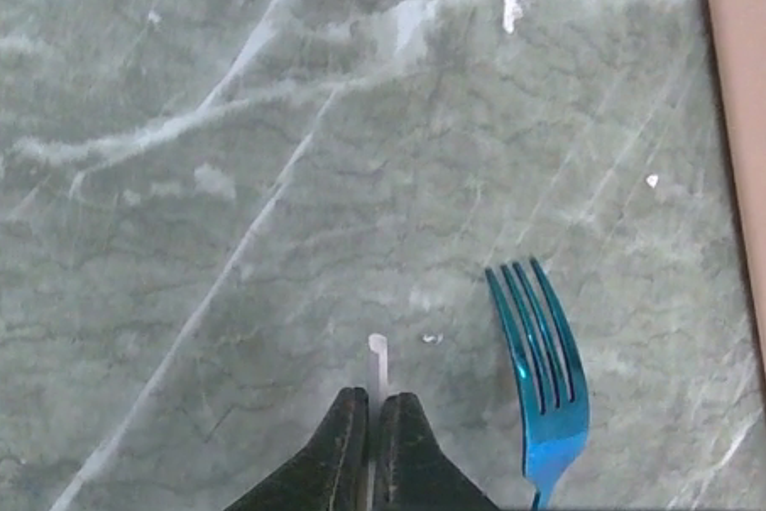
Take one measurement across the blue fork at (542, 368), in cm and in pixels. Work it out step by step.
Actual size ≈ 5.7 cm
Opposite edges: (522, 261), (563, 472)
Size in pixels = √((563 − 522)² + (472 − 261)²) = 215 px
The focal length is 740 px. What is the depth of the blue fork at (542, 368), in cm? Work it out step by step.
Distance from the camera = focal length × actual size ÷ size in pixels = 740 × 5.7 ÷ 215 = 19.6 cm
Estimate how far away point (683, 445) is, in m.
0.27
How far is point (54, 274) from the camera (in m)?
0.12
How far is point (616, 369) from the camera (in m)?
0.23
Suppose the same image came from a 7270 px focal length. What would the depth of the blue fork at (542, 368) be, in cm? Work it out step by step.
Distance from the camera = focal length × actual size ÷ size in pixels = 7270 × 5.7 ÷ 215 = 192.7 cm
